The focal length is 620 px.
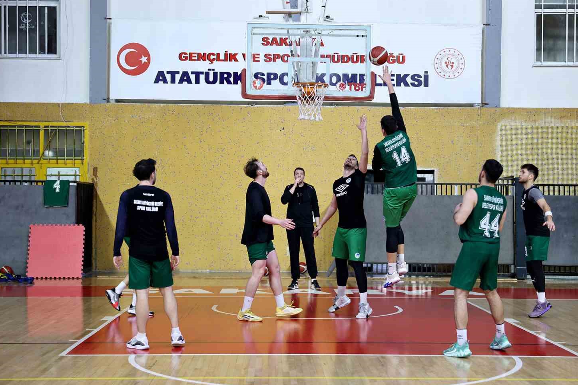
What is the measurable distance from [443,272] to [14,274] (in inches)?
379

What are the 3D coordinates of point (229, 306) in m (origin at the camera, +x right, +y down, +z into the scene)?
(-0.92, 1.77, 9.64)

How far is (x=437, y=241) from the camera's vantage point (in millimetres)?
13885

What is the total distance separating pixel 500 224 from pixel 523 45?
10.6 m

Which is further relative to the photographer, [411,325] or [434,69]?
[434,69]

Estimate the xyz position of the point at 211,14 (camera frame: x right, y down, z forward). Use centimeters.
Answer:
(-195, -445, 1542)

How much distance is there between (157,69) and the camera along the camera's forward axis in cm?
1519

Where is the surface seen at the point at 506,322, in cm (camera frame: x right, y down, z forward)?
(294, 175, 833)

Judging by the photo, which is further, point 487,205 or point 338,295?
point 338,295

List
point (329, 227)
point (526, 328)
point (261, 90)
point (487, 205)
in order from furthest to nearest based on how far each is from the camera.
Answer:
point (329, 227) > point (261, 90) > point (526, 328) > point (487, 205)

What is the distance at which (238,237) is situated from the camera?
15.1 meters

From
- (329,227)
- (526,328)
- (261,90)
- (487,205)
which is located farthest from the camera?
(329,227)

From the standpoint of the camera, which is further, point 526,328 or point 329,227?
point 329,227

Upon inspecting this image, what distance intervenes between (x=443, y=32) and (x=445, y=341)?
33.7ft

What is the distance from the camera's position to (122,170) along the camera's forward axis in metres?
15.1

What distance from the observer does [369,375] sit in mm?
5573

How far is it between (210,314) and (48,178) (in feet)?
26.4

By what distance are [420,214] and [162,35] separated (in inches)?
300

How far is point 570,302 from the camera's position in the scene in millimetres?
10367

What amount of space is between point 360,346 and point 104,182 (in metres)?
10.1

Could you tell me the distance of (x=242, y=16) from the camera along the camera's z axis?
1541 cm

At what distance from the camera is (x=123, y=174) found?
15.1 m

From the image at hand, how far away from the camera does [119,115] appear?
15.1m
